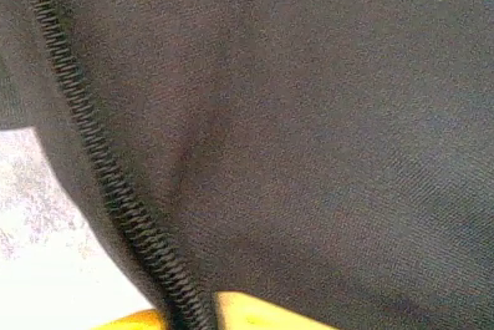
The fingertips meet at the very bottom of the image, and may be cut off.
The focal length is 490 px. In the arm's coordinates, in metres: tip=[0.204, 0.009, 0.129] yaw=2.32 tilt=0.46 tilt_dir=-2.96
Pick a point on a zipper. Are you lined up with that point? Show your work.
Zipper: at (91, 151)
Where the gripper would land: (190, 320)
Error right in the picture ≈ -0.017 m
Error up in the picture ≈ 0.033 m
Picture right, in the arm's axes = (cos(yaw), sin(yaw)) = (cos(2.32), sin(2.32)) = (-0.681, 0.732)
Picture up, in the arm's axes = (-sin(yaw), cos(yaw)) = (-0.732, -0.681)
Move = error right * picture right + error up * picture up = -0.017 * (-0.681, 0.732) + 0.033 * (-0.732, -0.681) = (-0.013, -0.035) m
Target = tip + move = (0.204, 0.009) + (-0.013, -0.035) = (0.191, -0.026) m
Length of the move = sqrt((-0.013)^2 + (-0.035)^2) = 0.037 m
Lined up (within 0.02 m)? 0.037 >= 0.02, so no
